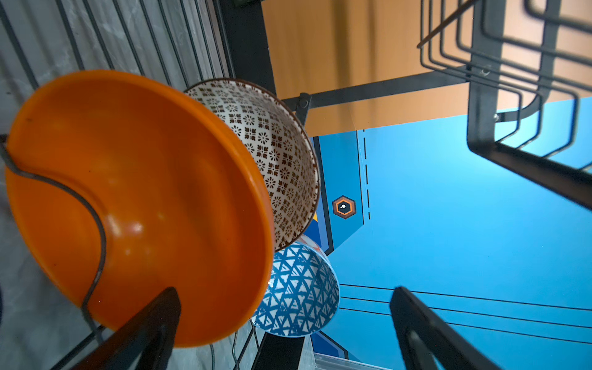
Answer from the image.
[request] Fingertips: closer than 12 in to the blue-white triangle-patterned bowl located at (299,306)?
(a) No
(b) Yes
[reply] (b)
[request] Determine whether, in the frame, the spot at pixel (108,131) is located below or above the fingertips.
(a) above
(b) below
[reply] (a)
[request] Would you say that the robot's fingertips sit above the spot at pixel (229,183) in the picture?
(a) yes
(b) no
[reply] (b)
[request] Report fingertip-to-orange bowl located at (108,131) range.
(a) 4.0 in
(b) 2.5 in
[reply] (a)
